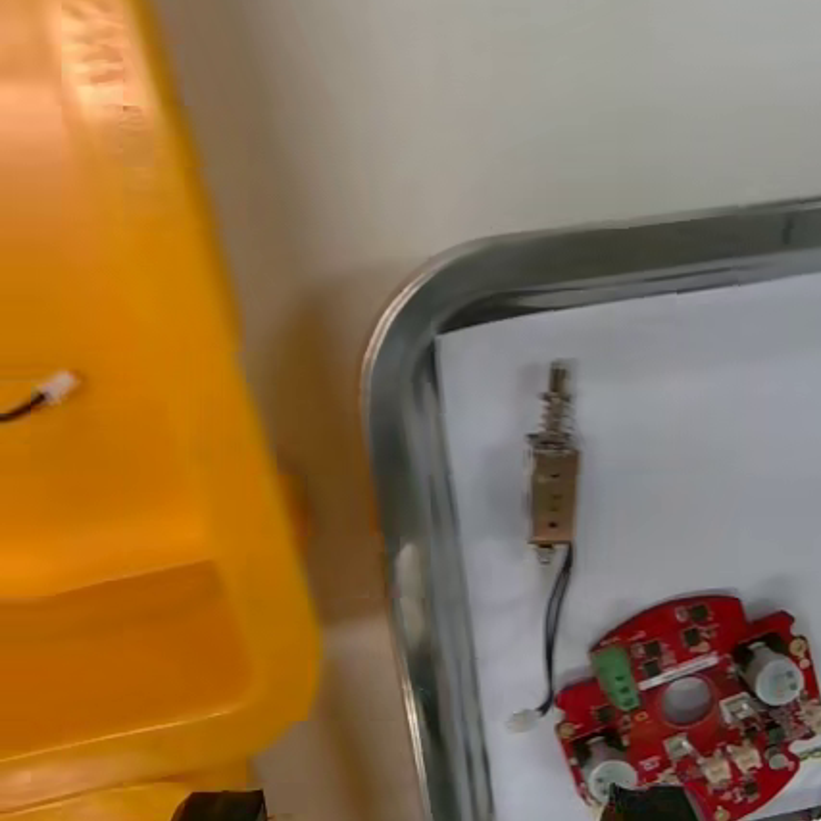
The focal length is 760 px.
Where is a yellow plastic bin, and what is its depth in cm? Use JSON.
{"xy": [152, 587], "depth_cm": 21.8}
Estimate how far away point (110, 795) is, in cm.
17.2
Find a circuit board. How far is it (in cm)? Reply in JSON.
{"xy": [716, 702], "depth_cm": 26.0}
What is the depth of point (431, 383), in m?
0.21
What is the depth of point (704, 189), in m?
0.21
